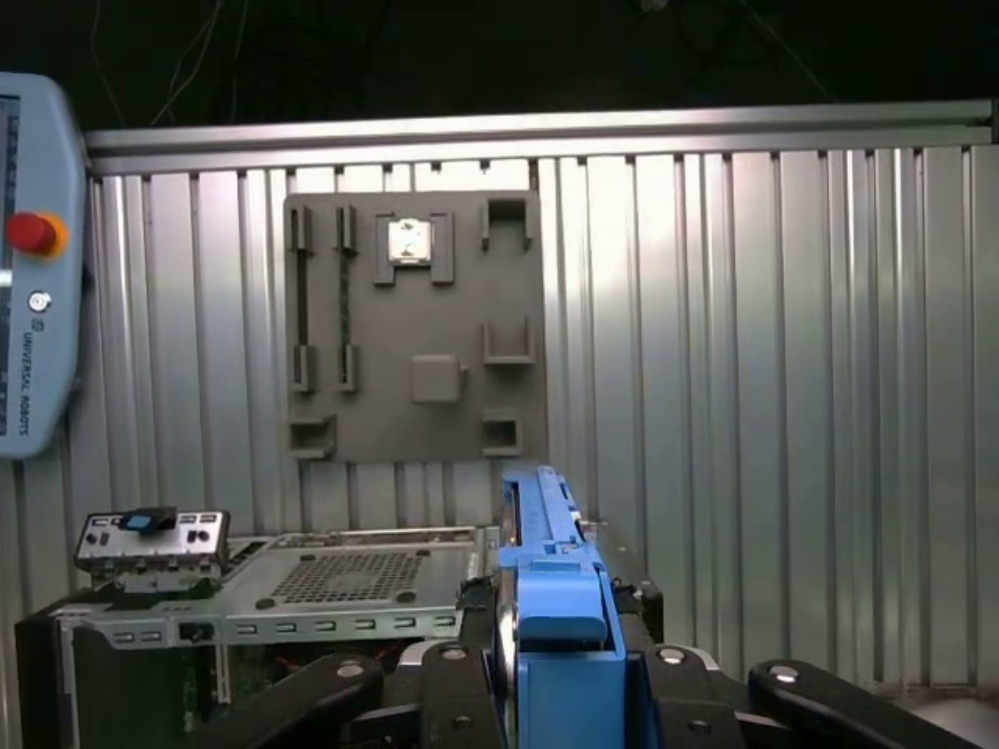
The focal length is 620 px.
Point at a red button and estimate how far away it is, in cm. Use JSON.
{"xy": [28, 230], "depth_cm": 44.6}
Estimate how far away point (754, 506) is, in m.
0.51
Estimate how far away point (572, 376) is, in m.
0.51
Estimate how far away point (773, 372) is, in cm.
50.8
